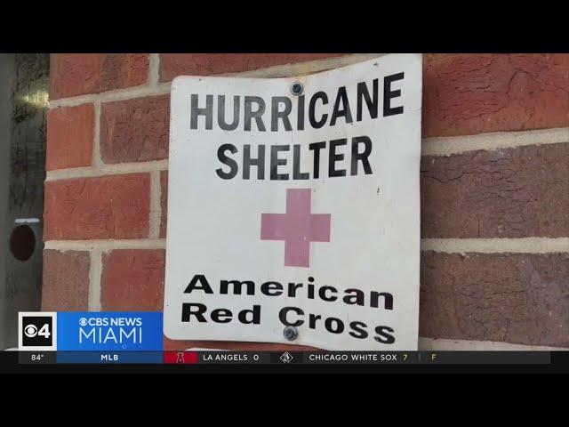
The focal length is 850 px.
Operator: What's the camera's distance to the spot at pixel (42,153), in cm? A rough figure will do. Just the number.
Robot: 101
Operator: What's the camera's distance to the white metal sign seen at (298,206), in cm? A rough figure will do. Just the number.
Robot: 85
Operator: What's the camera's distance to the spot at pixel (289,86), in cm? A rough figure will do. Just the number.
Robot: 86
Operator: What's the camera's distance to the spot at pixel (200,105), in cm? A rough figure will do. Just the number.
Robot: 88
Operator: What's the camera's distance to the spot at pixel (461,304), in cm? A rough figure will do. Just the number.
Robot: 78
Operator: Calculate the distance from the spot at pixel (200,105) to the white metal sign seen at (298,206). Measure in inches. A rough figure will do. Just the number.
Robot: 6
